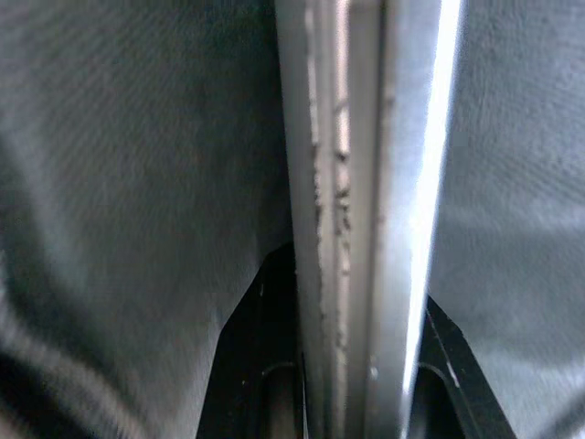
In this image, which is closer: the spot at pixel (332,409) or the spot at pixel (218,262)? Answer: The spot at pixel (332,409)
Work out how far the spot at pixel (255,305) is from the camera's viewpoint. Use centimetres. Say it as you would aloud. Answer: Seven centimetres
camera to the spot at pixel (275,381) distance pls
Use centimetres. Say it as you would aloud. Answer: Six centimetres
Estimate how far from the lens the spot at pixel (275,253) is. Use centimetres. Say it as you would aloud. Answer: Seven centimetres
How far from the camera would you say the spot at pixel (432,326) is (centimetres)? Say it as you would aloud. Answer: Seven centimetres
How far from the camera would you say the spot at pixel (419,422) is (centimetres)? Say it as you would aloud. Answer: Six centimetres
